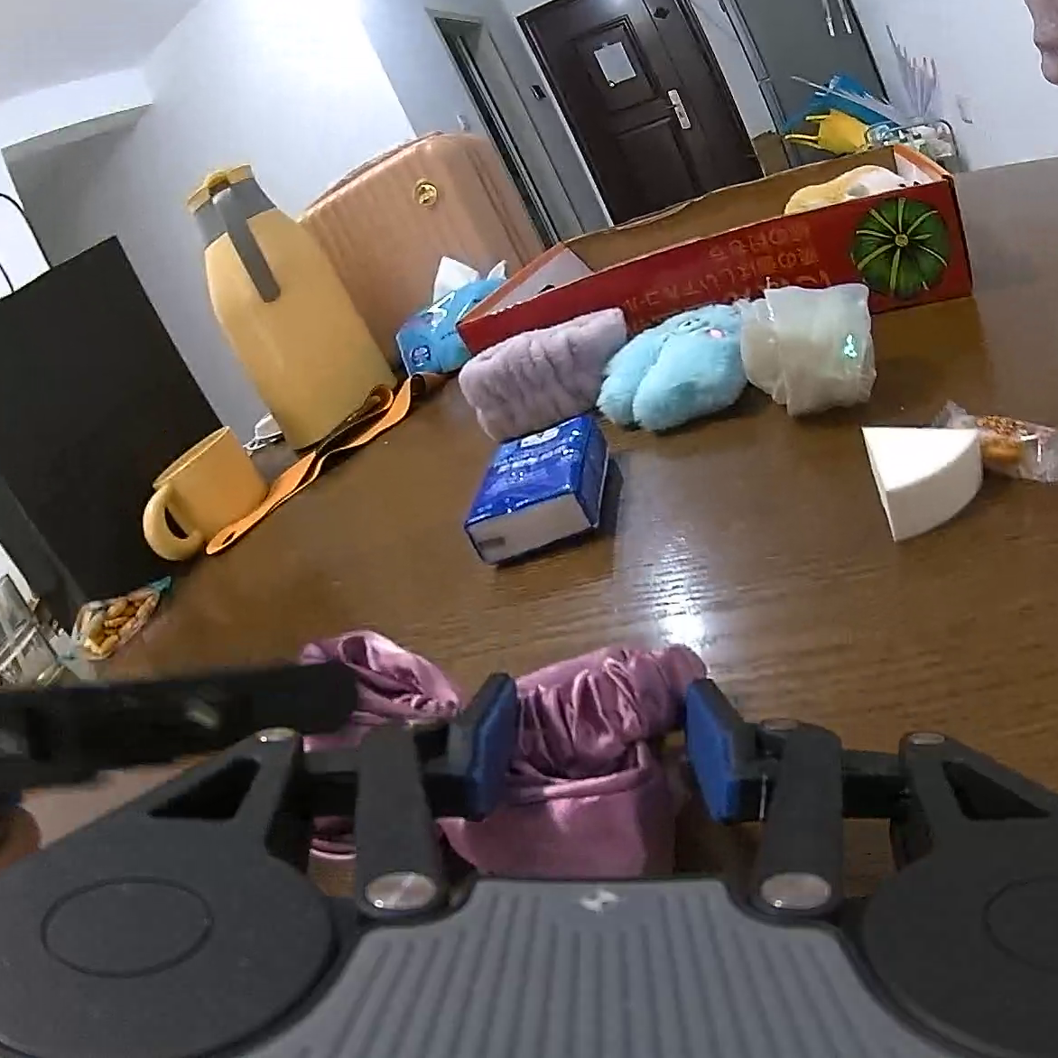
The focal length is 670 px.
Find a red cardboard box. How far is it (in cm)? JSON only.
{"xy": [728, 245], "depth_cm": 35.4}
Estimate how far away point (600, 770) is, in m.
0.135
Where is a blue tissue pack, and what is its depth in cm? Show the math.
Location: (542, 489)
Edge pixels: (469, 514), (607, 465)
Size in pixels = sqrt((607 - 469)**2 + (514 - 465)**2) = 146 px
True size ~ 6.7 cm
Depth = focal length * true size / size in pixels = 670 * 6.7 / 146 = 30.7 cm
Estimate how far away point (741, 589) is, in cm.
22.0
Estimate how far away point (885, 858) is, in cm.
12.0
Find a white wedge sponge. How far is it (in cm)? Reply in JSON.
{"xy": [928, 468], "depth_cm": 19.3}
